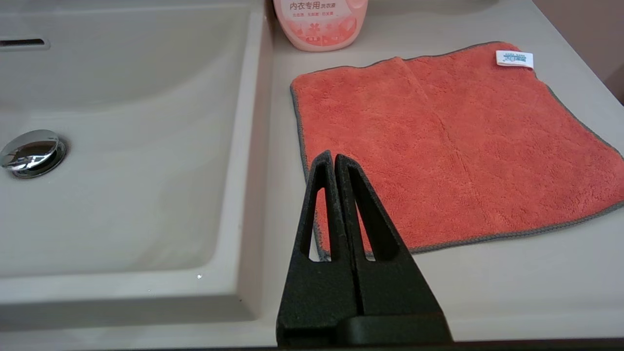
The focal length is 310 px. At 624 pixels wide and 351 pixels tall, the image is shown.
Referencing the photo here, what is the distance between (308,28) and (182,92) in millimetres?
174

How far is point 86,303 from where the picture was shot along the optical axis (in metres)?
0.193

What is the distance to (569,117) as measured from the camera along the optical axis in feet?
1.012

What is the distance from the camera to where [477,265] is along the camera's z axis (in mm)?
238

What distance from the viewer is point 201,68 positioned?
380 mm

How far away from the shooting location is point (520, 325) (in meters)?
0.214

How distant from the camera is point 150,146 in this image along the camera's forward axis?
0.359 metres

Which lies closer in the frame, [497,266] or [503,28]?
[497,266]

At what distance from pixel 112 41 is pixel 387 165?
1.136ft

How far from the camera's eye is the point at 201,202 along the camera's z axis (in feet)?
0.985

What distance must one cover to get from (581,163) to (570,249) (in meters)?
0.087

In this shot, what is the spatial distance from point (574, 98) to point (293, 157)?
11.76 inches

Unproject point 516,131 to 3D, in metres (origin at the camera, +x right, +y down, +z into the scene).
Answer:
(0.194, -0.043, 0.300)

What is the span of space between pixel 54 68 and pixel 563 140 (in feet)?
1.910

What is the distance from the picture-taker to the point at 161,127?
372 millimetres

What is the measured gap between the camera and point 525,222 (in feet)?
0.825

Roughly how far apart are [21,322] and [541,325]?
359mm

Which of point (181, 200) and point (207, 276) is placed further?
point (181, 200)

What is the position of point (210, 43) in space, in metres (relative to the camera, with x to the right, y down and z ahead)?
(-0.121, -0.155, 0.363)

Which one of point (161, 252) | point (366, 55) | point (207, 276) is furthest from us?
point (366, 55)

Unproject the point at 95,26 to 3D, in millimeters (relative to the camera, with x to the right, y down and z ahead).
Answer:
(-250, -171, 352)

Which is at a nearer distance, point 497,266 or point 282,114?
point 497,266

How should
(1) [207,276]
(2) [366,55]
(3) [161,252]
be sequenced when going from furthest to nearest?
(2) [366,55] → (3) [161,252] → (1) [207,276]
